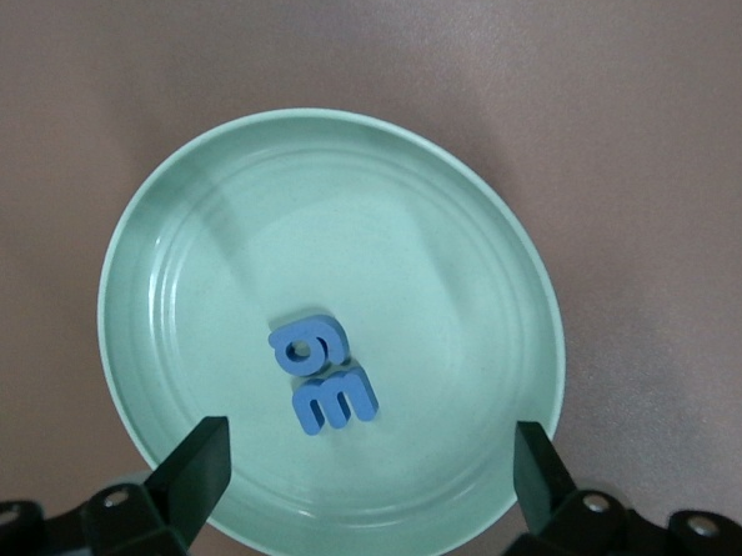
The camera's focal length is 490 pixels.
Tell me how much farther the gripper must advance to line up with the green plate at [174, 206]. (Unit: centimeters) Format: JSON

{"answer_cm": 5.1}

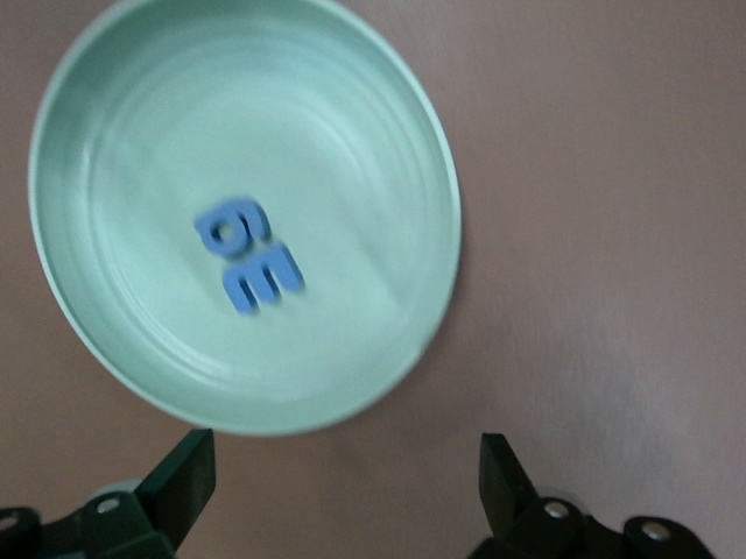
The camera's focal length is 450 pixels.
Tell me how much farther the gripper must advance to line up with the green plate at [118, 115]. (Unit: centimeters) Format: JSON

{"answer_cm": 6.0}

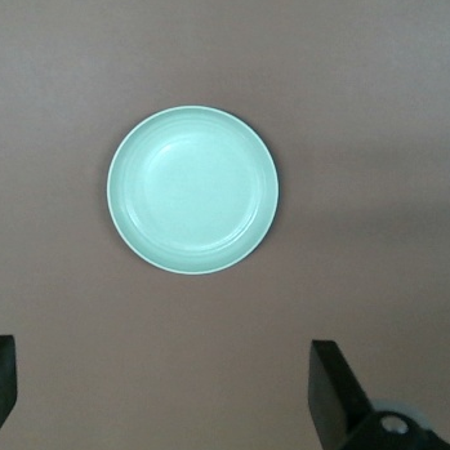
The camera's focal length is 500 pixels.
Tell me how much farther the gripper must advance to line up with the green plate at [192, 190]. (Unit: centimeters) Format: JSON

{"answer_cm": 44.5}

